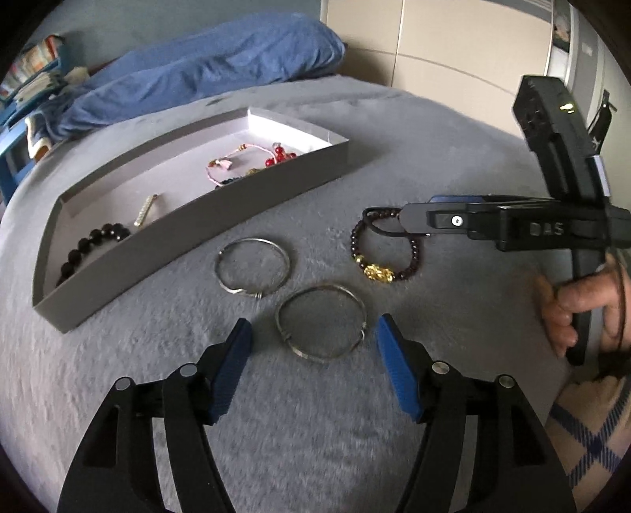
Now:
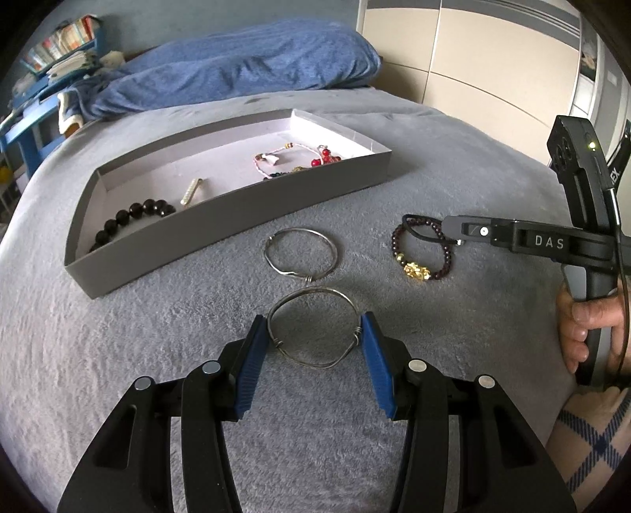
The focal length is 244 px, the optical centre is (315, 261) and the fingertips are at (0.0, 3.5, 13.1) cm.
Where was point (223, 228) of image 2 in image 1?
[177, 246]
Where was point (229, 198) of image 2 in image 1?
[182, 212]
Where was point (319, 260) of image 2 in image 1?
[270, 272]
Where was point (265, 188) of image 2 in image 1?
[217, 197]
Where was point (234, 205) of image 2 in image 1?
[188, 219]
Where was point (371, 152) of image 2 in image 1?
[328, 144]
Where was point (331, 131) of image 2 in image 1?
[287, 126]
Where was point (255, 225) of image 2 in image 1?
[208, 238]
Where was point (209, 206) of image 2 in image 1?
[163, 223]
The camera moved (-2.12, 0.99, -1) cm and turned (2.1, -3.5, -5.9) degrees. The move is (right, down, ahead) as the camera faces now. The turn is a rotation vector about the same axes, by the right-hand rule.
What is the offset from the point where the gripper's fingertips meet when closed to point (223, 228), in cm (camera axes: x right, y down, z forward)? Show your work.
In image 1: (177, 246)
Lens distortion: too large to triangulate
Depth by eye: about 15.6 cm
Right of the camera: about -6.2 cm
Down from the camera: about -2.2 cm
From the fingertips = (right, down, depth) - fingertips = (-6.2, -2.2, 15.6) - (0.0, 3.5, 13.1) = (-6.2, -5.7, 2.5) cm
Between the fingers? no
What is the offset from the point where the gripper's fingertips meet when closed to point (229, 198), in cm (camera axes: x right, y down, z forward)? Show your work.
In image 1: (182, 212)
Lens distortion: too large to triangulate
Depth by eye: about 14.3 cm
Right of the camera: about -5.4 cm
Down from the camera: about -3.9 cm
From the fingertips = (right, down, depth) - fingertips = (-5.4, -3.9, 14.3) - (0.0, 3.5, 13.1) = (-5.4, -7.4, 1.2) cm
Between the fingers? no
